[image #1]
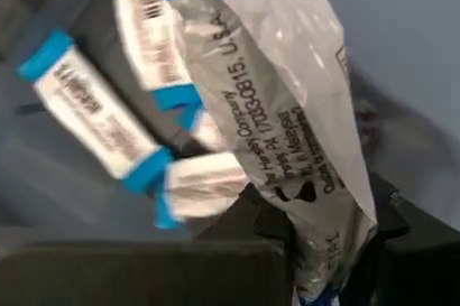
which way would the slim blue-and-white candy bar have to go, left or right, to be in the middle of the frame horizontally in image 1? right
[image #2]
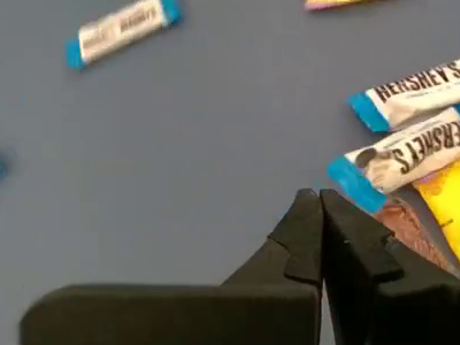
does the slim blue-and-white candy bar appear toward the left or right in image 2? left
